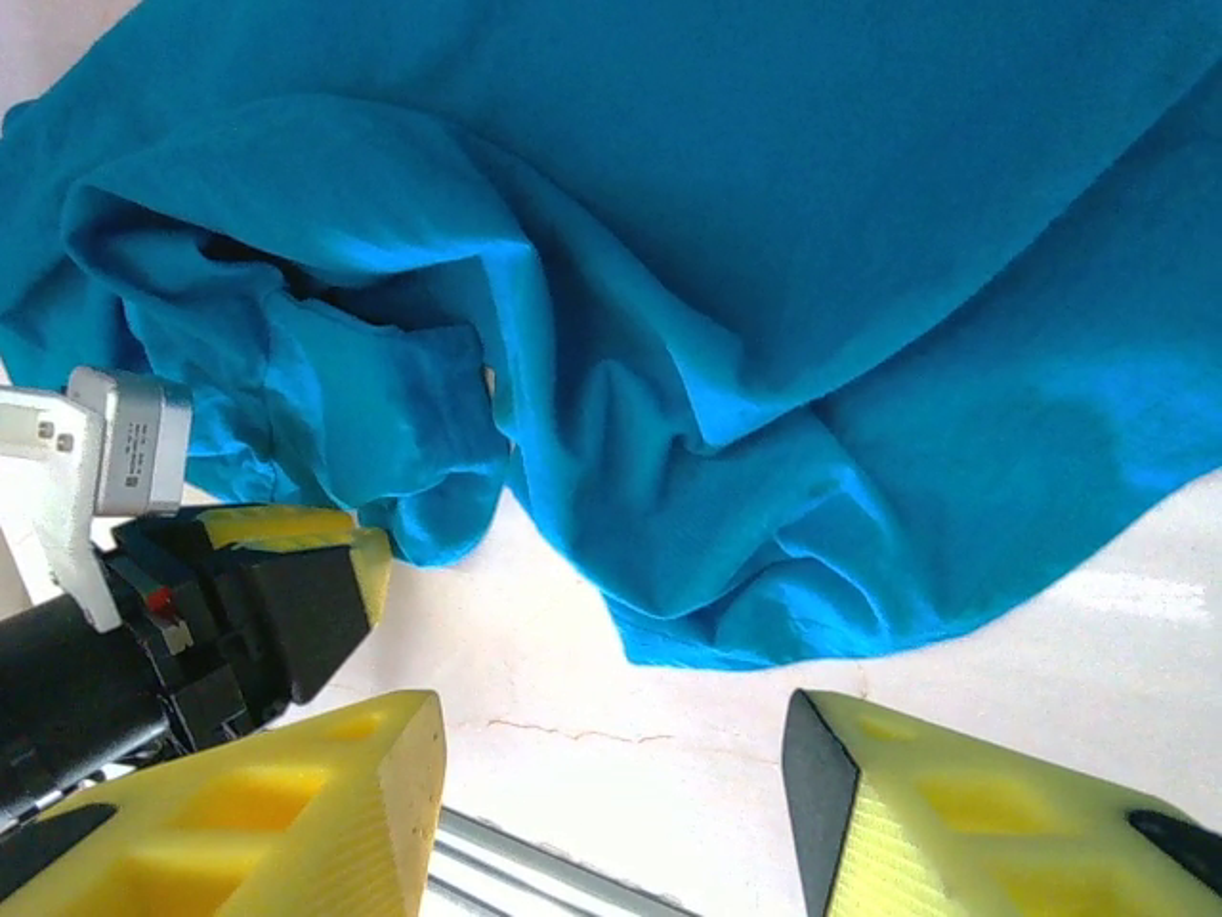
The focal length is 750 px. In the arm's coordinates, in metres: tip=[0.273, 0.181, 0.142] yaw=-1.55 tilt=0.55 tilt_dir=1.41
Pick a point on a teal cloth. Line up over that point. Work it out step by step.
Teal cloth: at (833, 291)
Going straight down, the gripper lands at: (850, 460)
Gap right in the picture ≈ -0.012 m
Gap up in the picture ≈ 0.037 m
Picture right, in the arm's axes = (cos(yaw), sin(yaw)) = (cos(-1.55), sin(-1.55)) = (0.021, -1.000)
Picture up, in the arm's axes = (-sin(yaw), cos(yaw)) = (1.000, 0.021)
Move = gap right × picture right + gap up × picture up = -0.012 × (0.021, -1.000) + 0.037 × (1.000, 0.021) = (0.037, 0.013) m
New position = tip + move = (0.273, 0.181) + (0.037, 0.013) = (0.310, 0.194) m
Length of the move = √(0.037² + 0.013²) = 0.039 m
Lined up before the move (within 0.02 m)? 0.039 ≥ 0.02, so no
